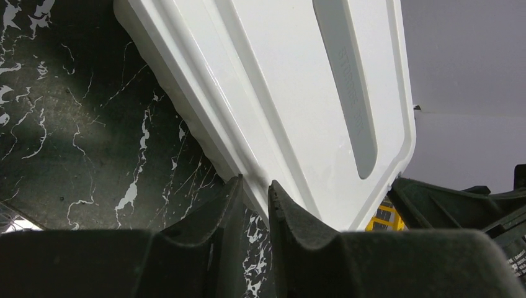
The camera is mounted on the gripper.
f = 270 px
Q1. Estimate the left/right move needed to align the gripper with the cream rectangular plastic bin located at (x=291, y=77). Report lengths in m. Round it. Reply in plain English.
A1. Relative to the jaws, the side-to-side position of the cream rectangular plastic bin located at (x=291, y=77) is 0.02 m right.

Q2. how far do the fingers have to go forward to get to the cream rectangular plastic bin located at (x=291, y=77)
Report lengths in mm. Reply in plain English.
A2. Projected onto the approach axis, the distance from the fingertips to the cream rectangular plastic bin located at (x=291, y=77) comes to 43 mm.

